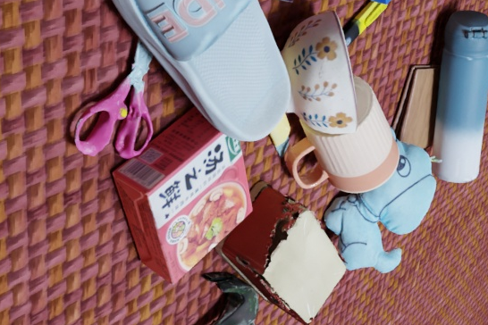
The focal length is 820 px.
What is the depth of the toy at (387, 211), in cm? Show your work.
Opposite edges: (338, 246), (433, 161)
Real size: about 15.0 cm
Size in pixels = sqrt((433 - 338)^2 + (246 - 161)^2) = 127 px
Depth = focal length * real size / size in pixels = 820 * 15.0 / 127 = 96.9 cm
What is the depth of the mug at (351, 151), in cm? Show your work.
Opposite edges: (296, 182), (382, 109)
Real size: about 11.5 cm
Size in pixels = sqrt((382 - 296)^2 + (182 - 109)^2) = 113 px
Depth = focal length * real size / size in pixels = 820 * 11.5 / 113 = 83.5 cm
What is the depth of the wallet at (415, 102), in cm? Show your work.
Opposite edges: (419, 64), (411, 143)
Real size: about 10.1 cm
Size in pixels = sqrt((419 - 411)^2 + (143 - 64)^2) = 79 px
Depth = focal length * real size / size in pixels = 820 * 10.1 / 79 = 104.8 cm
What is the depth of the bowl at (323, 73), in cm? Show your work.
Opposite edges: (308, 17), (333, 134)
Real size: about 10.9 cm
Size in pixels = sqrt((333 - 308)^2 + (134 - 17)^2) = 120 px
Depth = focal length * real size / size in pixels = 820 * 10.9 / 120 = 74.5 cm
